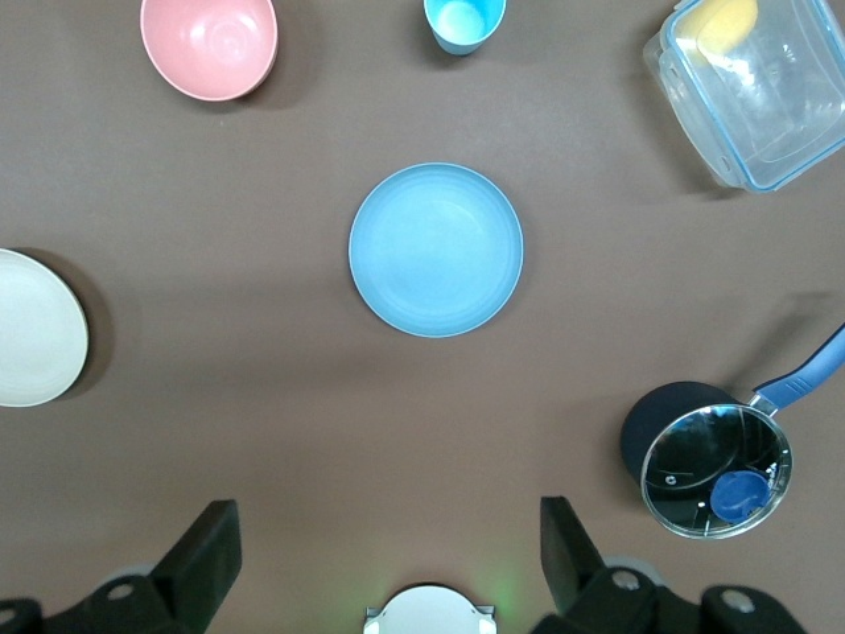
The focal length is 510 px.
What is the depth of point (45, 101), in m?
0.573
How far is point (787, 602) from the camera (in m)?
0.708
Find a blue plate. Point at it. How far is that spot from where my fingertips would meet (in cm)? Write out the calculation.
Where the fingertips would meet: pixel (392, 505), depth ≈ 16.4 cm
Blue plate: pixel (436, 248), depth ≈ 60.5 cm
Forward = object depth - fingertip depth = 60.5 - 16.4 = 44.1 cm
Right of the fingertips ≈ 2.3 cm
Down from the fingertips ≈ -14.3 cm
Straight-line distance = sqrt(forward^2 + right^2 + down^2) = sqrt(44.1^2 + 2.3^2 + (-14.3)^2) = 46.4 cm
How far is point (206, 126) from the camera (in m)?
0.577
